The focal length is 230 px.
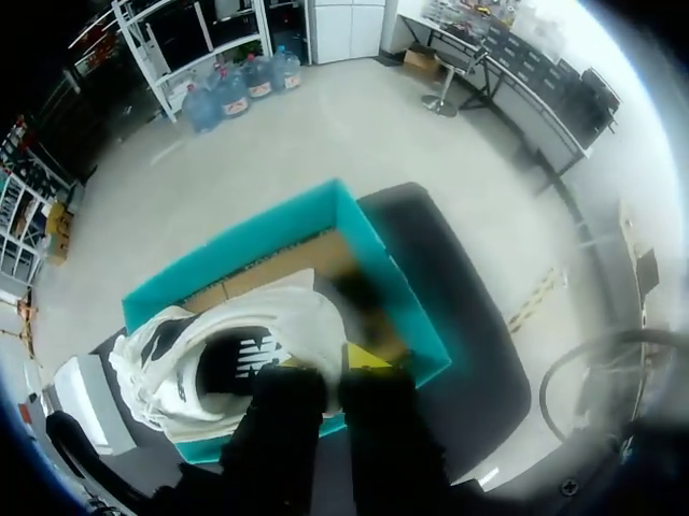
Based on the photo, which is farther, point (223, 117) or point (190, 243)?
point (223, 117)

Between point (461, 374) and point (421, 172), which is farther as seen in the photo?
point (421, 172)

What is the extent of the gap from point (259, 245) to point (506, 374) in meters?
0.58

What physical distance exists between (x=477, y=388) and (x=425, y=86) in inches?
106.54

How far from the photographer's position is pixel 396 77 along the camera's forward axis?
1.83 m

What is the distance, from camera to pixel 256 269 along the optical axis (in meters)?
0.41

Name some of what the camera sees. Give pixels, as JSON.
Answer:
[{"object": "shoe", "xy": [184, 367]}]

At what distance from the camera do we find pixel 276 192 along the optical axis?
136.4 centimetres

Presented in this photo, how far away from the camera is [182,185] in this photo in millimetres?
1391

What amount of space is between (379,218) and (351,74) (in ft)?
7.59

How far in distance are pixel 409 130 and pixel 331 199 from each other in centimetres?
166.5

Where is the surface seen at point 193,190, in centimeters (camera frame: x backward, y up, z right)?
(-137.3, 51.3, -106.0)

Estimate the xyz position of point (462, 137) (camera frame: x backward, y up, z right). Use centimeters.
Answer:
(-158.4, 110.0, 110.8)

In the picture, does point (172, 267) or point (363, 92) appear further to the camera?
point (363, 92)

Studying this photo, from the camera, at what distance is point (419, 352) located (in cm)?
32.0

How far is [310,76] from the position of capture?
177.8 cm

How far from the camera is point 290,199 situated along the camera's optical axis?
0.946 ft

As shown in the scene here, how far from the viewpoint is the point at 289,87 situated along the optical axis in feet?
5.37
